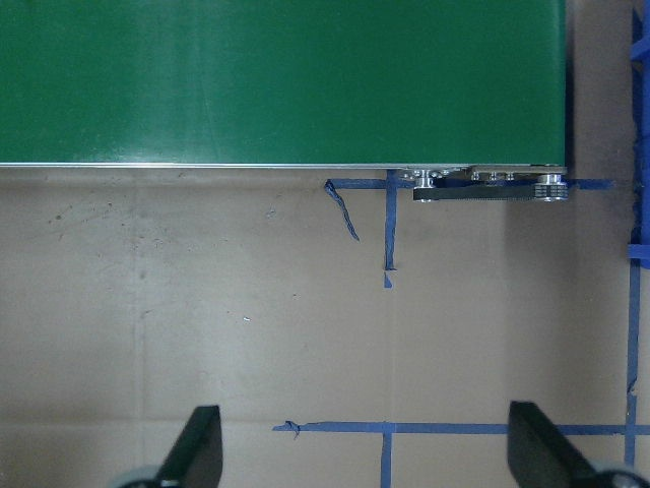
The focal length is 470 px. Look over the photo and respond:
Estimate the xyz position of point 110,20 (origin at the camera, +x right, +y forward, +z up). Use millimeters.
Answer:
(-182, 396, 188)

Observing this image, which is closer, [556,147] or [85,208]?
[556,147]

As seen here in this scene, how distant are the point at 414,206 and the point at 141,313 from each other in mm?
290

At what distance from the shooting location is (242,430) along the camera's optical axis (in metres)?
0.470

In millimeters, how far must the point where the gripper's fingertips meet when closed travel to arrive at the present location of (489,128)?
302

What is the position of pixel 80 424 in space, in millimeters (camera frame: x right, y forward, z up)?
(-248, 473, -181)

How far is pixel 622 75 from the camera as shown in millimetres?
456

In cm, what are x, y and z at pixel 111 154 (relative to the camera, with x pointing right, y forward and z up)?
(-18.1, 39.6, 7.6)

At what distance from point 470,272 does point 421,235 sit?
6.0 centimetres

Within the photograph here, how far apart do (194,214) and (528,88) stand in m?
0.323

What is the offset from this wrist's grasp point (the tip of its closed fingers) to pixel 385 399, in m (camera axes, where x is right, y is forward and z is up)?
(0.046, 0.307, -0.095)

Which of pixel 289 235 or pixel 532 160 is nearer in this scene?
pixel 532 160

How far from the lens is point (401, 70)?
0.391 meters

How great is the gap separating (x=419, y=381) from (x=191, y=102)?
1.096ft

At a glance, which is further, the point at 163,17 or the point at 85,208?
the point at 85,208

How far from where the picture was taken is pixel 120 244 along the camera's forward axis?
1.536 ft

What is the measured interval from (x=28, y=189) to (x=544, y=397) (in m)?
0.550

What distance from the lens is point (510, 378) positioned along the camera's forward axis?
464 millimetres

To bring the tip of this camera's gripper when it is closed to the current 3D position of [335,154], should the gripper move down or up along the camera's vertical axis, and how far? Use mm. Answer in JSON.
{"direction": "up", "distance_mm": 132}

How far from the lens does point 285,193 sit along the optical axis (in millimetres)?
465

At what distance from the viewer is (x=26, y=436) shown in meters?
0.474

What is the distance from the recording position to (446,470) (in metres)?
0.467

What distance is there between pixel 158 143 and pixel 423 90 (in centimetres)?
22.4

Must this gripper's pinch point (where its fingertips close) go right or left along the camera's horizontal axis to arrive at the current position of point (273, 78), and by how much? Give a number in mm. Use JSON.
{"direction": "left", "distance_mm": 56}

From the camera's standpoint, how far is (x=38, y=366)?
18.60 inches
